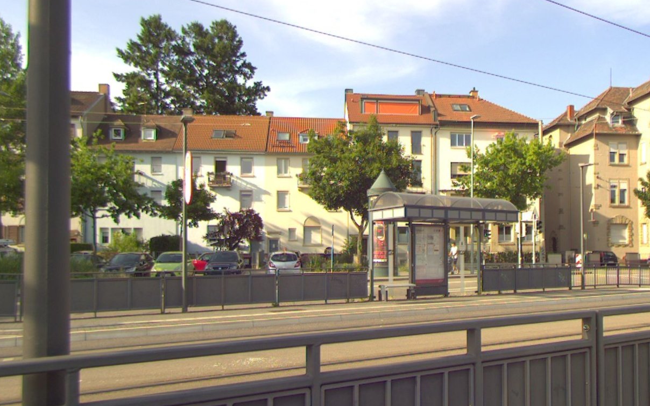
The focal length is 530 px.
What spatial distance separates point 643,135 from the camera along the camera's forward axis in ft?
160

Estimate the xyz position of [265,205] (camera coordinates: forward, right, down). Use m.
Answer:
(48.74, -5.31, 0.21)

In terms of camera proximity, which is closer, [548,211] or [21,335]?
[21,335]

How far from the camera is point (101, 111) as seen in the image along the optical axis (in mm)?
53178

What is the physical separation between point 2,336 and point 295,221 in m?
39.8

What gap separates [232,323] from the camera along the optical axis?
10.6 metres

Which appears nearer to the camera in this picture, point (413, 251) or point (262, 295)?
point (262, 295)

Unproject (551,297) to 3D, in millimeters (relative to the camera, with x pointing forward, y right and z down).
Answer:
(14638, 6522, 2613)

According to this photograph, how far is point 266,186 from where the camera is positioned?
160ft

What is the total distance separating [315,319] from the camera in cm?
1126

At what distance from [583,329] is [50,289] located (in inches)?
432

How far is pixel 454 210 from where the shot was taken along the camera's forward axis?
14.8 meters

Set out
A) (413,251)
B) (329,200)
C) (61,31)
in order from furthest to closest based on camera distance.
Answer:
1. (329,200)
2. (413,251)
3. (61,31)

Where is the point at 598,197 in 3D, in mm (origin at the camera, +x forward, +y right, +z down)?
(49500, 26484, -571)

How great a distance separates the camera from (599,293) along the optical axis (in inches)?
615

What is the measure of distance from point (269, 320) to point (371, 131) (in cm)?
3027

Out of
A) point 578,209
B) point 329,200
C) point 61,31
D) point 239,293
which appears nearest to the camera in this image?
point 61,31

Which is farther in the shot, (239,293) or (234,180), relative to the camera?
(234,180)

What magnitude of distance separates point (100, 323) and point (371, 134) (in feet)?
101

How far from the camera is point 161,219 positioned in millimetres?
48353

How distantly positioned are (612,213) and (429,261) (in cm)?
4115

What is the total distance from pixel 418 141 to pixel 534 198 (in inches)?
466

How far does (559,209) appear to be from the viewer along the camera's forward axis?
54.5 metres
